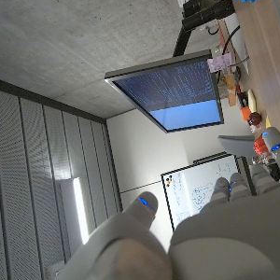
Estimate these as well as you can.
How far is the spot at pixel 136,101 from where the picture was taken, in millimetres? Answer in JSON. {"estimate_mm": 922}
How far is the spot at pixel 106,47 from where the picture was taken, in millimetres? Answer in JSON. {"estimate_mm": 1601}
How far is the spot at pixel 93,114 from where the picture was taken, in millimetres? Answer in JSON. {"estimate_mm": 2698}
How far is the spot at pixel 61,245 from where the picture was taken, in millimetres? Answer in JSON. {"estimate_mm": 1802}
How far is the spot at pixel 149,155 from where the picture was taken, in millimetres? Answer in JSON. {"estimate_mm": 2556}
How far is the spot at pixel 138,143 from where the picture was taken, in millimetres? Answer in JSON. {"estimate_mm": 2652}
